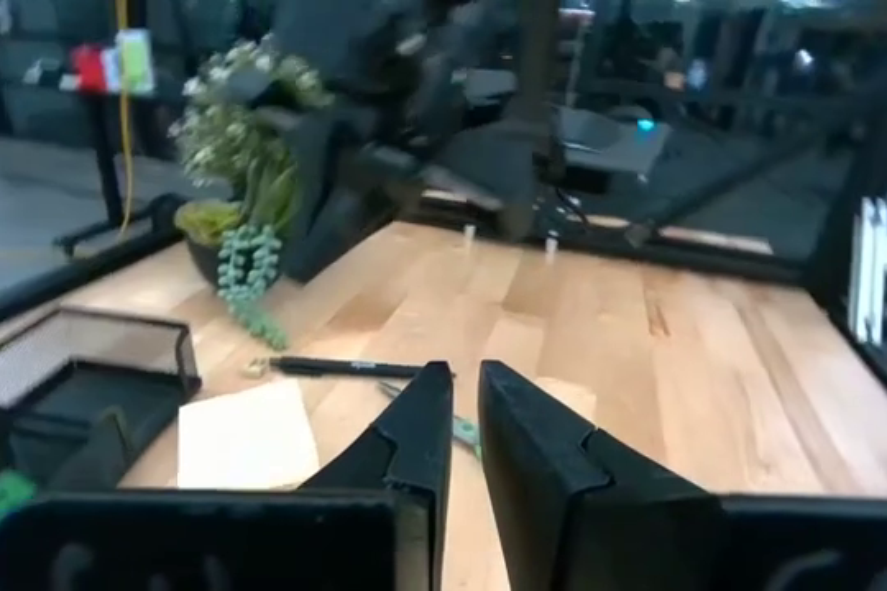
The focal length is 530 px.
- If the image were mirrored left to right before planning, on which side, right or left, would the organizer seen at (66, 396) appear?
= right
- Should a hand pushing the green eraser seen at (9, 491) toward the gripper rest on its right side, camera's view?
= no
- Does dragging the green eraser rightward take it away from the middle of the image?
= no
